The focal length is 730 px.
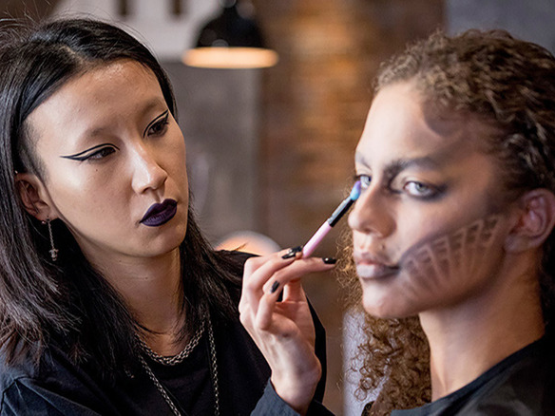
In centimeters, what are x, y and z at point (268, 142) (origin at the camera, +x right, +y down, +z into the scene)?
(-5, -35, 396)

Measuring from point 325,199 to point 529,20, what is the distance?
136cm

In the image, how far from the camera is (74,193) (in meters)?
1.13

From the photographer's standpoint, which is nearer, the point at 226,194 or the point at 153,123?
the point at 153,123

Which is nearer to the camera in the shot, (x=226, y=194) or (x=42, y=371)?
(x=42, y=371)

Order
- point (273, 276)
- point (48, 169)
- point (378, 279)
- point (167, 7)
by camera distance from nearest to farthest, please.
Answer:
point (378, 279), point (273, 276), point (48, 169), point (167, 7)

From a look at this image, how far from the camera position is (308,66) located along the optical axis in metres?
3.94

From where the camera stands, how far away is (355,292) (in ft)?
3.51

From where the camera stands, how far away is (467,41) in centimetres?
83

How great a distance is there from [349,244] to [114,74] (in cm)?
44

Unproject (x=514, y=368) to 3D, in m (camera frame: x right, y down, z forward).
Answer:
(0.25, 0.17, 0.78)

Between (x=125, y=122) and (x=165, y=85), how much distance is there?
194mm

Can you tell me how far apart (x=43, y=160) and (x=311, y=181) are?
287 centimetres

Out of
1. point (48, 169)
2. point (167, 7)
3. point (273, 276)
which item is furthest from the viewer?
point (167, 7)

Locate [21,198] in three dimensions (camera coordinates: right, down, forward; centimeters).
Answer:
(-42, -2, 121)

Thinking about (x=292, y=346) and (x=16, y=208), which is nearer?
(x=292, y=346)

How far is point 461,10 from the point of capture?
3.60 m

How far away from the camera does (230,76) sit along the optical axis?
12.7ft

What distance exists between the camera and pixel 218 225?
3.90 meters

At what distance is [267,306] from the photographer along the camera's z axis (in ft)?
3.14

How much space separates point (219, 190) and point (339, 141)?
0.70 m

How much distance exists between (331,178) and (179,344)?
109 inches

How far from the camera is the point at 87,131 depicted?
109 cm
